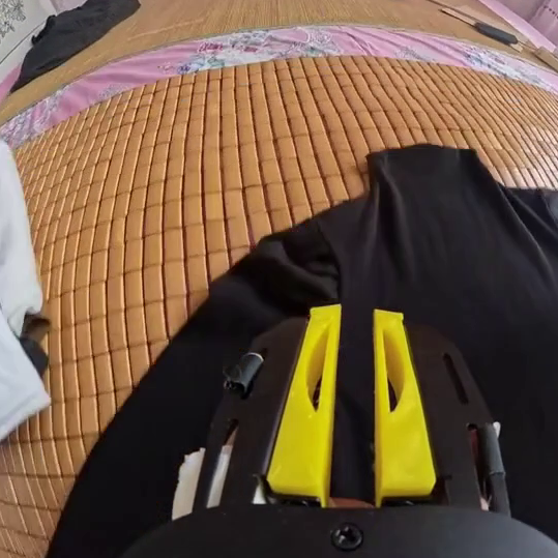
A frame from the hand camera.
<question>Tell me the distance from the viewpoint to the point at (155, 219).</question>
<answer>In this image, the depth of the point at (155, 219) is roughly 0.344 m.</answer>
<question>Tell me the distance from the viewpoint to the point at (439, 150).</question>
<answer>In this image, the depth of the point at (439, 150) is roughly 0.340 m.</answer>
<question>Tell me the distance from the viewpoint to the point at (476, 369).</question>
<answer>In this image, the depth of the point at (476, 369) is roughly 0.239 m.</answer>
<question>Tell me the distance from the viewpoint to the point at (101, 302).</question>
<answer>In this image, the depth of the point at (101, 302) is roughly 0.310 m.</answer>
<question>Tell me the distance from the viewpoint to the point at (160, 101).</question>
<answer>In this image, the depth of the point at (160, 101) is roughly 0.452 m.</answer>
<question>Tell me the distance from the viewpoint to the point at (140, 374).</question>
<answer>In this image, the depth of the point at (140, 374) is roughly 0.278 m.</answer>
